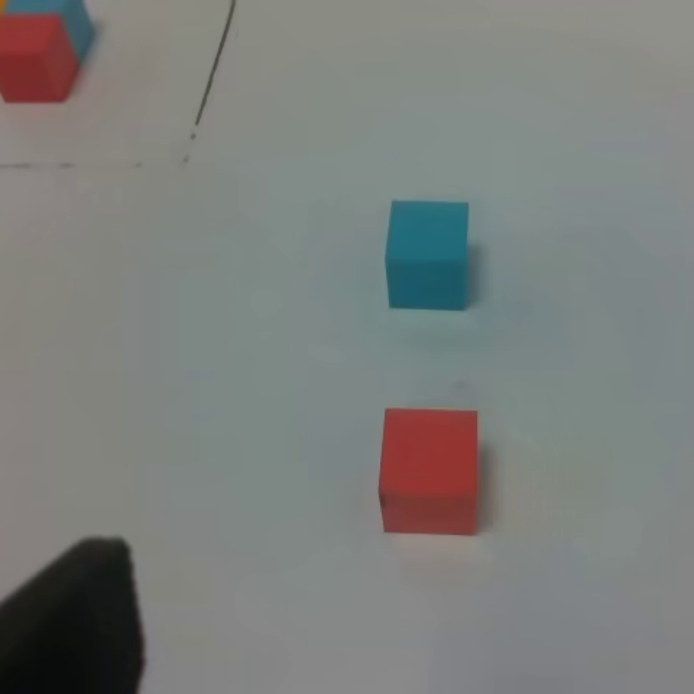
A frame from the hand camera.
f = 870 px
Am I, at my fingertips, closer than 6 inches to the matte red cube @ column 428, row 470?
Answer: no
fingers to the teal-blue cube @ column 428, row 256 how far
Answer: 31.9 centimeters
